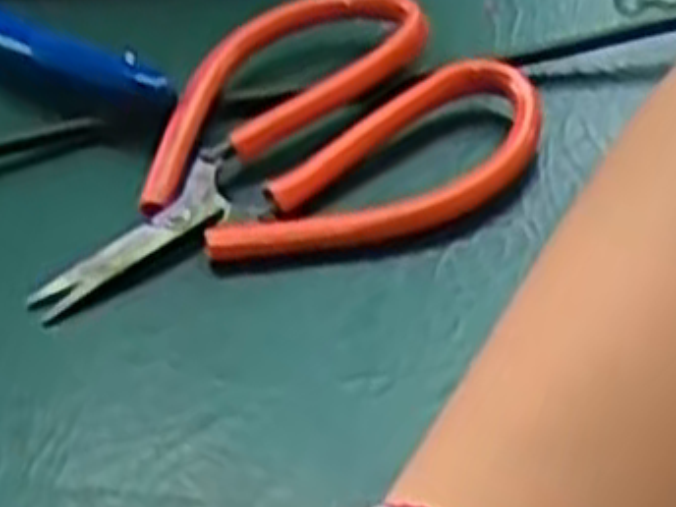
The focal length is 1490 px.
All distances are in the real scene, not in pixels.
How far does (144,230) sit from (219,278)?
2.1 centimetres

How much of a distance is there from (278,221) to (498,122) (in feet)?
0.193

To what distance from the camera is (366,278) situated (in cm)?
30.6

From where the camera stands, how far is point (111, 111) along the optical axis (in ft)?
1.145

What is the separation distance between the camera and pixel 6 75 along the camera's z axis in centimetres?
36.7

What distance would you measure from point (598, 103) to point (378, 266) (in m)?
0.073

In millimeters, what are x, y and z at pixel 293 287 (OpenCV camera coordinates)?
(-9, 7, 306)

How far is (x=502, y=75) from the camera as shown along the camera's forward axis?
0.334m

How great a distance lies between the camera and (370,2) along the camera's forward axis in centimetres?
35.2

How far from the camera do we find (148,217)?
1.051 ft

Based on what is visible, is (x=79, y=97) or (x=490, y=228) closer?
(x=490, y=228)

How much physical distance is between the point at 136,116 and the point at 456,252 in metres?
0.087

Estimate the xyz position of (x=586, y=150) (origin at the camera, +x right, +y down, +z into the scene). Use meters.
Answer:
(0.055, -0.023, 0.329)

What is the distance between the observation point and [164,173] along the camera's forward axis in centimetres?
32.8

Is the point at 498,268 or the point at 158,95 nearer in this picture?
the point at 498,268

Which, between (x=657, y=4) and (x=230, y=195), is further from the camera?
(x=657, y=4)

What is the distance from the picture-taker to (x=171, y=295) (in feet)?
1.011

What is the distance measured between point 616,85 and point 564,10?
3.5cm

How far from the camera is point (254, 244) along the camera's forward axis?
0.310m

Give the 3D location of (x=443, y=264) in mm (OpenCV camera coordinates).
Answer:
(22, 2, 307)
